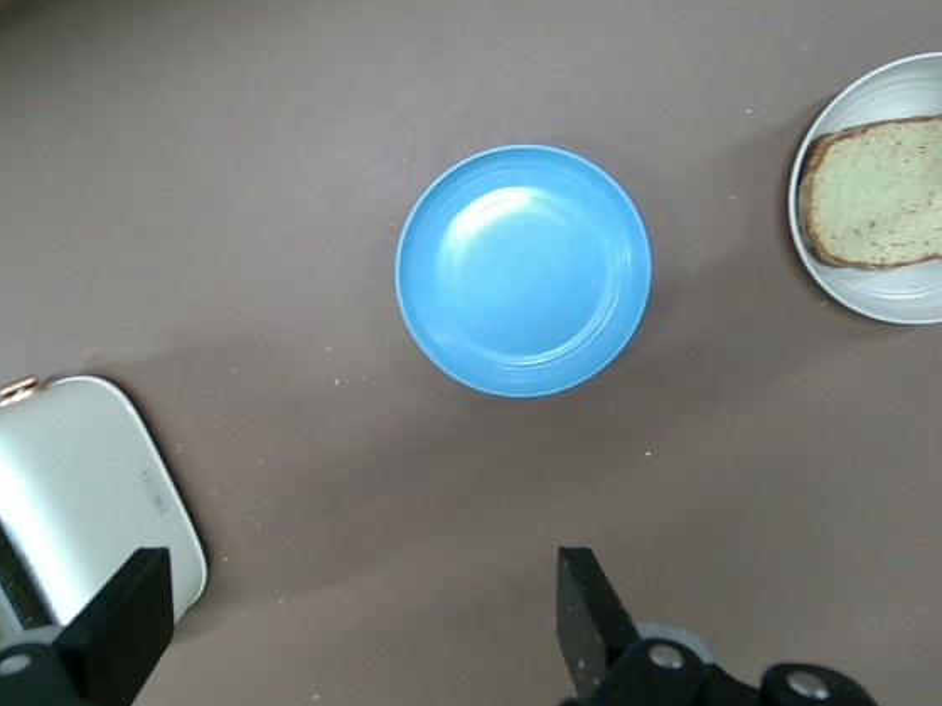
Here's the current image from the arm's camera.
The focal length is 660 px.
To fix the centring error on the toaster, should the camera be rotated left or right?
Answer: Left.
Starting at the middle of the photo, does the path to the toaster head away from or towards the left border?
Answer: Towards.
